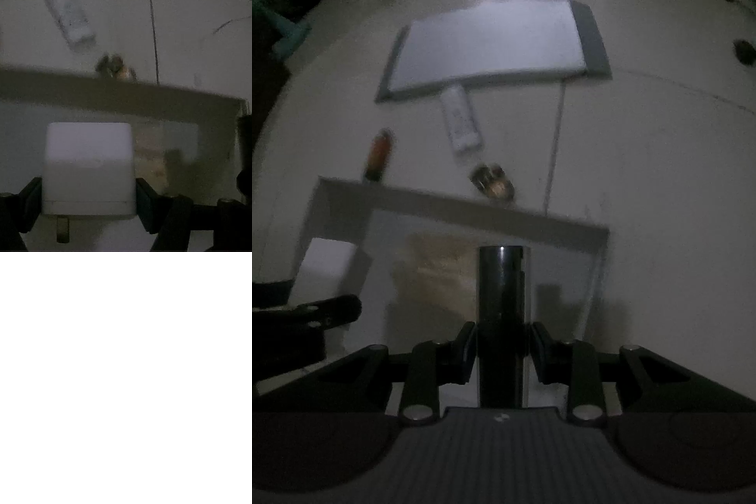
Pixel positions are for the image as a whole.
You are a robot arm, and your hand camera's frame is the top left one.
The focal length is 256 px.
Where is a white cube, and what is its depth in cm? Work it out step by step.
Location: (88, 163)
Edges: (88, 122), (88, 215)
Span in pixels = 215 - 122 = 93 px
Real span: about 5.1 cm
Distance = focal length * real span / span in pixels = 256 * 5.1 / 93 = 14.0 cm
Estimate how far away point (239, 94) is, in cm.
43.7
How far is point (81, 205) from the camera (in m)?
0.123
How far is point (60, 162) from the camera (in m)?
0.133
